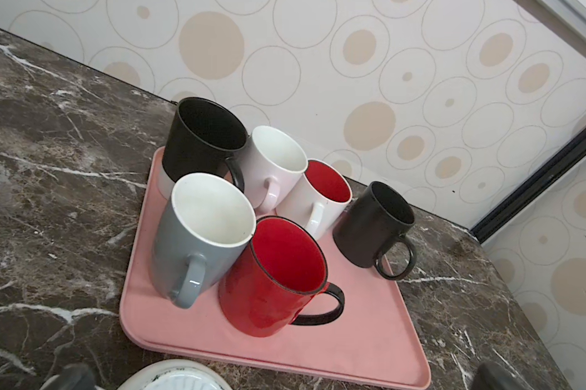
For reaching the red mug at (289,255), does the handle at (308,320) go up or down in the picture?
up

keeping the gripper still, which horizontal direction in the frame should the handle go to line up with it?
left

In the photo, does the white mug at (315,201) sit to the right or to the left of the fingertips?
right

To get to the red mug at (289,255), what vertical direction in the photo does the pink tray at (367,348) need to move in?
up

